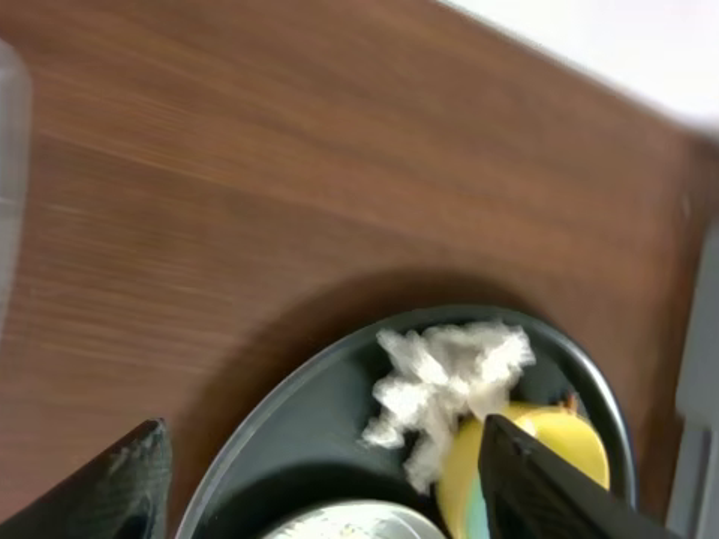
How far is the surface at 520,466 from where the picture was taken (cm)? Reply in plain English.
I'd estimate 7.7cm.

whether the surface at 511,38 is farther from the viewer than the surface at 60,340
Yes.

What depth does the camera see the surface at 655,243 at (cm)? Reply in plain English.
Looks like 42.0cm.

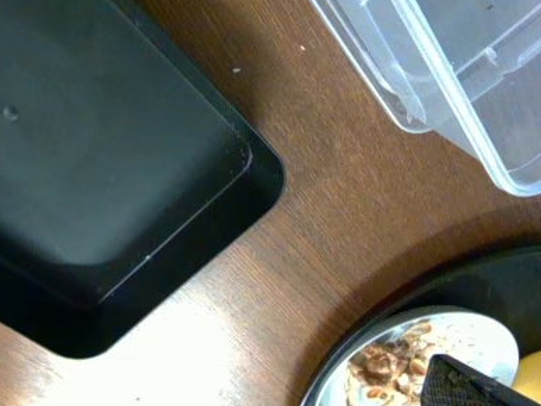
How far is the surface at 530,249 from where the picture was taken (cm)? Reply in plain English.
I'd estimate 38.0cm.

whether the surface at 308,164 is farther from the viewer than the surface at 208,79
Yes.

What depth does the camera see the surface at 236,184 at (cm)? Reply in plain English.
Looks like 29.7cm.

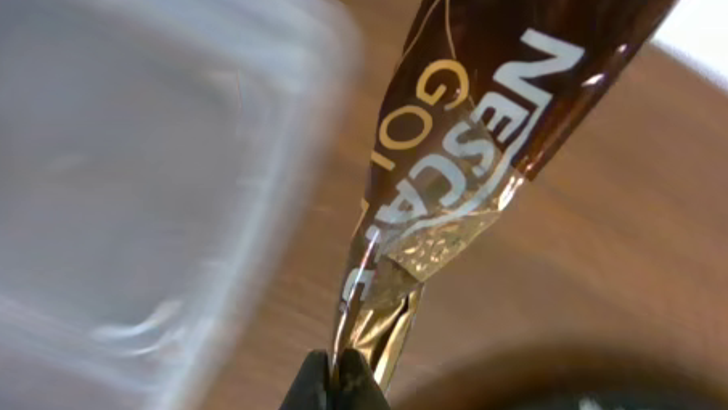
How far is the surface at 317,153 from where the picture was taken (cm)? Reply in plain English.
I'd estimate 28.4cm.

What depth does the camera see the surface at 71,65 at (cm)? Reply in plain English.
Looks like 26.1cm.

